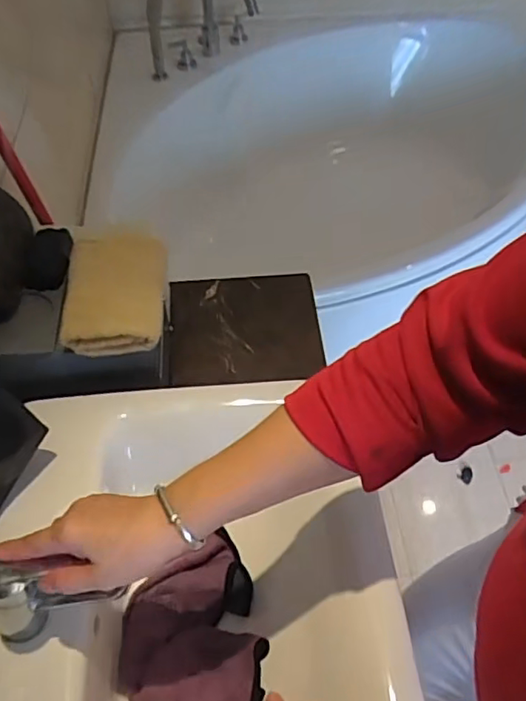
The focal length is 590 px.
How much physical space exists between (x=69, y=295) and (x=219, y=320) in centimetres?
28.7

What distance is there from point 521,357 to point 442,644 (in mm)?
447

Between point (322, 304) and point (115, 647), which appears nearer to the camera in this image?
point (115, 647)

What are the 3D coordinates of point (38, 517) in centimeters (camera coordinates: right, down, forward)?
(-24.3, 18.1, 62.3)

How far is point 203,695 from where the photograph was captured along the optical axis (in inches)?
22.47

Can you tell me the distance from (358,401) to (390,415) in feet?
0.076

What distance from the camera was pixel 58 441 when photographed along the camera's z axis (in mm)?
667

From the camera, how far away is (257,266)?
8.040ft

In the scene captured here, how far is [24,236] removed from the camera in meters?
0.848

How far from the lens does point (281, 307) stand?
3.279 feet

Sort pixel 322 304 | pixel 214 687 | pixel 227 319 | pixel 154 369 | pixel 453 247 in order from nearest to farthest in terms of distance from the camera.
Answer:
pixel 214 687 → pixel 154 369 → pixel 227 319 → pixel 322 304 → pixel 453 247

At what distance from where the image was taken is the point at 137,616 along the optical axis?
0.619 metres

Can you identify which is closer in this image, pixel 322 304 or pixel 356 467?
pixel 356 467

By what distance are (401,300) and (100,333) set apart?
2.749 ft

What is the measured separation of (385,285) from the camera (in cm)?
133.6

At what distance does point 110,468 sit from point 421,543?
0.938 metres

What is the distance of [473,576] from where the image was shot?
0.634 m

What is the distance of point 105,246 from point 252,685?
56.0 cm

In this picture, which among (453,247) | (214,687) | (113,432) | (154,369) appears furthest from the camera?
(453,247)

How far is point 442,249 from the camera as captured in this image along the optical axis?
1.437 meters

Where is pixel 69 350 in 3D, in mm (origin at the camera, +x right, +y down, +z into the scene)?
(-236, 2, 723)

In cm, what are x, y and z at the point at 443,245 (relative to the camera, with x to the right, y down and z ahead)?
(43.3, -24.8, 143.9)

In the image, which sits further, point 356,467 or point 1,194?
point 1,194
